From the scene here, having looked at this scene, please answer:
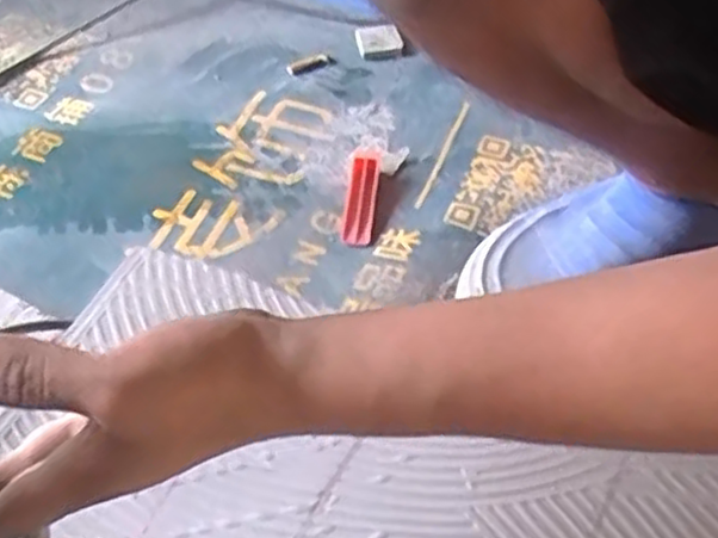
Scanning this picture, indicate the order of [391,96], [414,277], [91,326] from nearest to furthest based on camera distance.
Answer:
[91,326]
[414,277]
[391,96]

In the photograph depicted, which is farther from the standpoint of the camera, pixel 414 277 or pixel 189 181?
pixel 189 181

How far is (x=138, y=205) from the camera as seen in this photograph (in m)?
0.660

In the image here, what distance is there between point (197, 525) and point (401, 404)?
0.193 meters

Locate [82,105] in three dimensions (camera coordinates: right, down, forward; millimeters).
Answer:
(-247, -146, 743)

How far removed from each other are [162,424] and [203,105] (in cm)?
50.9

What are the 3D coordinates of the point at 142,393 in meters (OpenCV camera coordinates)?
(-0.070, 0.040, 0.270)

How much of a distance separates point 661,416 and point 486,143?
1.490ft

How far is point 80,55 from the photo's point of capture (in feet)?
2.573

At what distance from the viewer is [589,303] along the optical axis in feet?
0.980

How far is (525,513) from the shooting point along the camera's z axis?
436 millimetres

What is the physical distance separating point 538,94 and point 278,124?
1.233 ft

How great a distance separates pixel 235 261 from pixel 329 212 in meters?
0.087

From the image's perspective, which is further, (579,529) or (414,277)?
(414,277)

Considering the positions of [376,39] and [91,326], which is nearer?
[91,326]

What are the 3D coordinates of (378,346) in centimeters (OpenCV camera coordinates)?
(0.7, 2.8, 29.8)

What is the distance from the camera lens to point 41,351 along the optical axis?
0.902 feet

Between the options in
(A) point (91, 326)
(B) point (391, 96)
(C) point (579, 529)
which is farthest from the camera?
(B) point (391, 96)

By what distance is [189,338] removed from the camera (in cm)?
28.5

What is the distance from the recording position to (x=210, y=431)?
0.296 m

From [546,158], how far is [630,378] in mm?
435

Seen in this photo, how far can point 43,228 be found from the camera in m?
0.641

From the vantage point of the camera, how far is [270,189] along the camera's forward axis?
2.187 ft
